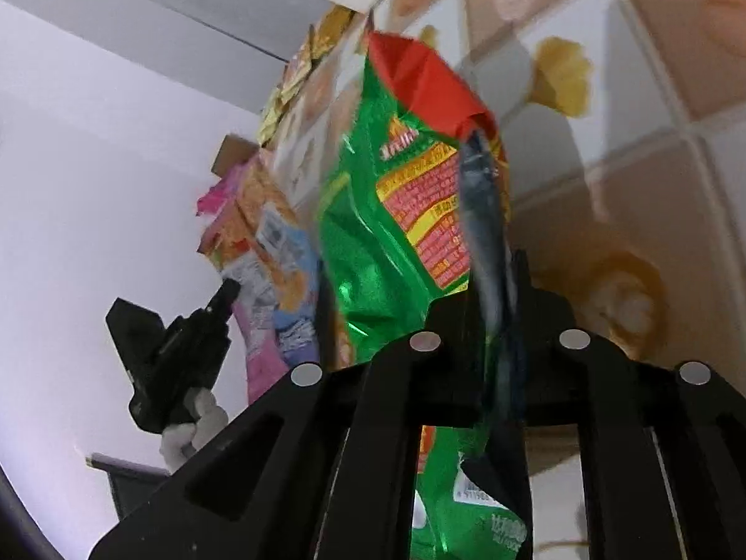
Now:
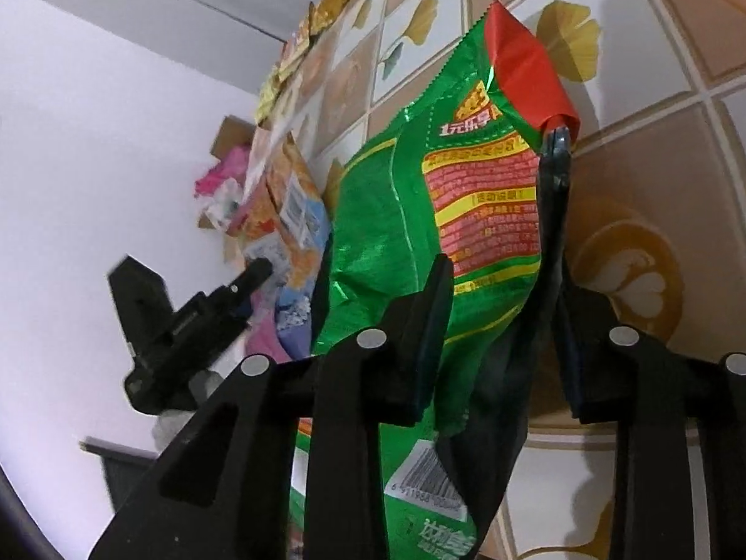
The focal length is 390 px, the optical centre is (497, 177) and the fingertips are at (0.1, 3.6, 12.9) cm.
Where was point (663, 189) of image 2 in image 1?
[648, 218]
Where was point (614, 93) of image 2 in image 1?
[602, 129]
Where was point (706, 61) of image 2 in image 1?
[689, 98]
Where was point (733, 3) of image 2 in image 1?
[717, 42]
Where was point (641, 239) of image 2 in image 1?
[630, 264]
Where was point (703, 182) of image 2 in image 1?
[685, 212]
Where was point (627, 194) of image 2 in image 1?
[615, 223]
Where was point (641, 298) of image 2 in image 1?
[631, 317]
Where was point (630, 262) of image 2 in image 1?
[620, 285]
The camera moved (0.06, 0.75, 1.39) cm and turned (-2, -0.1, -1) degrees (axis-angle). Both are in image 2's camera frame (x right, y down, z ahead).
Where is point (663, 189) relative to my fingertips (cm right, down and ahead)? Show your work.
Match in image 1: (648, 218)
Lens distortion: too large to triangulate
Depth by eye ~ 12.0 cm
Right of the camera ~ 5.4 cm
Down from the camera ~ 0.4 cm
From the fingertips = (right, down, depth) - fingertips = (5.4, 0.4, 12.0) - (0.1, 3.6, 12.9) = (5.3, -3.2, -0.9) cm
Would the fingertips close on that exact spot? no
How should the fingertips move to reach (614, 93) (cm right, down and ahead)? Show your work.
Match in image 1: (602, 129)
Lens distortion: too large to triangulate
Depth by eye ~ 14.4 cm
Right of the camera ~ 4.5 cm
Down from the camera ~ -3.2 cm
From the fingertips = (right, down, depth) - fingertips = (4.5, -3.2, 14.4) - (0.1, 3.6, 12.9) = (4.4, -6.8, 1.5) cm
Would the fingertips close on that exact spot? no
